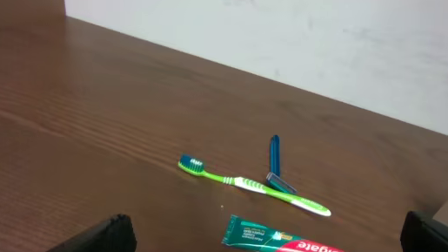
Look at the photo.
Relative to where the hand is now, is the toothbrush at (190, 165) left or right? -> left
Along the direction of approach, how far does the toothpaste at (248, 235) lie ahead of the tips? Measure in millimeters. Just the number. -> 125
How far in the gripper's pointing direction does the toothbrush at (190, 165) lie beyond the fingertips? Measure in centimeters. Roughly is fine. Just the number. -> 20
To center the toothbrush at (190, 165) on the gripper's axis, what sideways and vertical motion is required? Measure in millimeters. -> left: 81, then down: 112
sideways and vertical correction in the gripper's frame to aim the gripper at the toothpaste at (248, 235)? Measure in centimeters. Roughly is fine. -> left: 1, then down: 14
